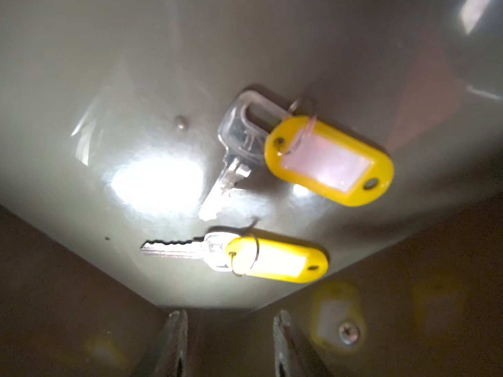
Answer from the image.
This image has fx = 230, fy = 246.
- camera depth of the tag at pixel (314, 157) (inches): 3
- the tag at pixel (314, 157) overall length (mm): 48
